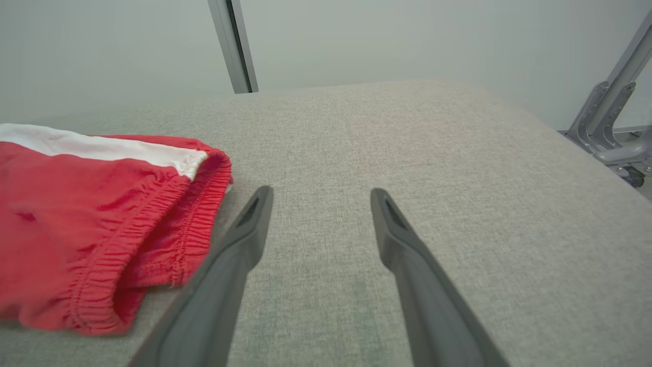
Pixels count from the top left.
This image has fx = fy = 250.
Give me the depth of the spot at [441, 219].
The spot at [441, 219] has a depth from the camera of 0.170 m.

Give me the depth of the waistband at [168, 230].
The waistband at [168, 230] has a depth from the camera of 0.147 m.

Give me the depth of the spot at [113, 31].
The spot at [113, 31] has a depth from the camera of 0.528 m.

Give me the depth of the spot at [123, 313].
The spot at [123, 313] has a depth from the camera of 0.126 m.

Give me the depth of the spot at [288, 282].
The spot at [288, 282] has a depth from the camera of 0.142 m.

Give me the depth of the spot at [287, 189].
The spot at [287, 189] has a depth from the camera of 0.193 m.

